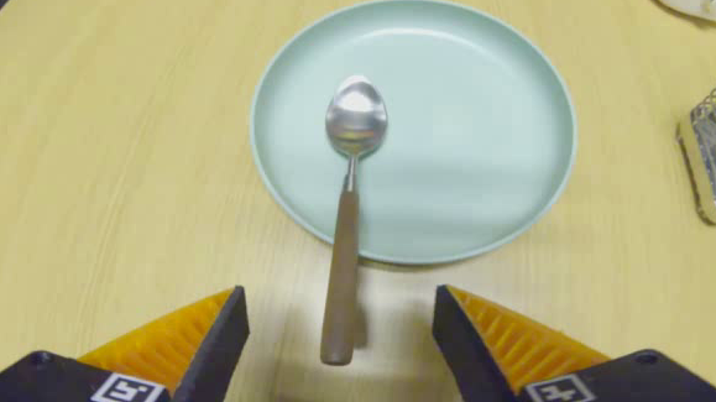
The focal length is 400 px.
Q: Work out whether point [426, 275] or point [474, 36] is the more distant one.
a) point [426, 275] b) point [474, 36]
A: b) point [474, 36]
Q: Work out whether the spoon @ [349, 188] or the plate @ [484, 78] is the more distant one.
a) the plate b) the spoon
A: a) the plate
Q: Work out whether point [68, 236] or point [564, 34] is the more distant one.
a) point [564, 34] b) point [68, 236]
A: a) point [564, 34]
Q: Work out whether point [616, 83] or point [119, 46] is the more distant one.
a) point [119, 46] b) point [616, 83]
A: a) point [119, 46]
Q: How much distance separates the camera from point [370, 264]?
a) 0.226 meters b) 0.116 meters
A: a) 0.226 meters
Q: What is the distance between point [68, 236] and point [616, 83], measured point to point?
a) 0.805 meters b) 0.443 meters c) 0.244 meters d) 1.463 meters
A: b) 0.443 meters
